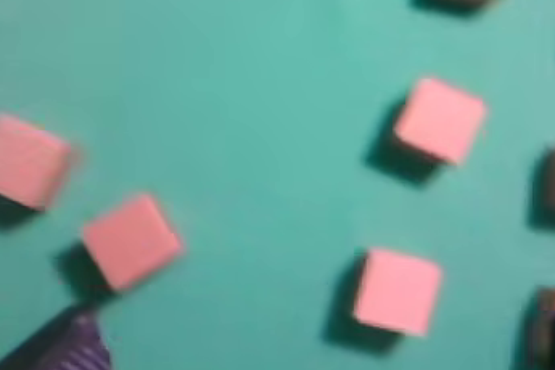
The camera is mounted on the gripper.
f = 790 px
(1) Direction in the image for moving the pink cube at (x=132, y=240) to the pinkish-red cube at (x=23, y=163)? Answer up or down.
Solution: Up.
(2) in this photo, which way does the pinkish-red cube at (x=23, y=163) have to slide to end up at the pink cube at (x=132, y=240): right or left?
Solution: Right.
(3) Is the pink cube at (x=132, y=240) too wide to fit in the gripper, which opens to 1.9 cm? (yes/no)
Solution: Yes.
